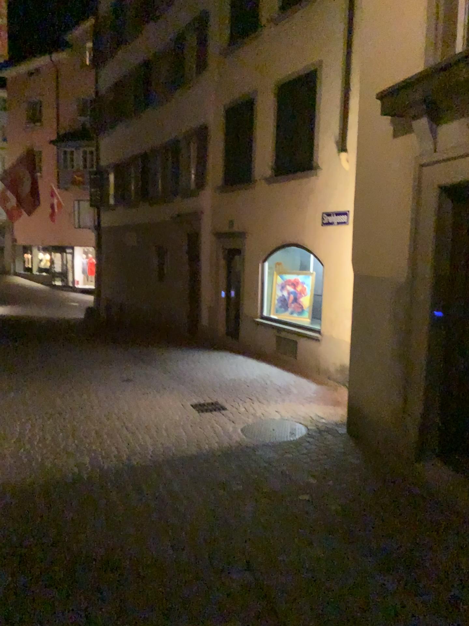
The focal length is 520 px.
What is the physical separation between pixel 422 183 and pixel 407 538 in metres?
2.71

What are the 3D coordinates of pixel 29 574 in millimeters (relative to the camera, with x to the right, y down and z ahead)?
(-1115, 1465, 2854)

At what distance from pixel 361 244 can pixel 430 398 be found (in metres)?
1.51

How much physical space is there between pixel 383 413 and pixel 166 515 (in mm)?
2265

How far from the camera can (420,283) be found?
4426mm

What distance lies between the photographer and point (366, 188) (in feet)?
16.0

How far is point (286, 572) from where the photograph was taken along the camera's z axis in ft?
9.48

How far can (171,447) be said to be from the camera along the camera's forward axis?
484 centimetres

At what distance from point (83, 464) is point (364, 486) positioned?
2.33m

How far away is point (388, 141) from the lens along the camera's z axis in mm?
4680

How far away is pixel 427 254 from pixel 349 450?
1957 mm

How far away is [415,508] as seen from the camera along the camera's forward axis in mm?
3719

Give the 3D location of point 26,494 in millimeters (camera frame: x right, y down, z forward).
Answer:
(-1529, 1388, 3865)

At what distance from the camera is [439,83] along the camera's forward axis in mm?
3732

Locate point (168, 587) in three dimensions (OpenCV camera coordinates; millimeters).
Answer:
(-340, 1468, 2734)

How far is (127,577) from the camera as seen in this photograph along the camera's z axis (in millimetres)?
2840

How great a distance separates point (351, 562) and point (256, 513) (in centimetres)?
81

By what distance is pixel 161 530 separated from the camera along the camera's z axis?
3379 millimetres
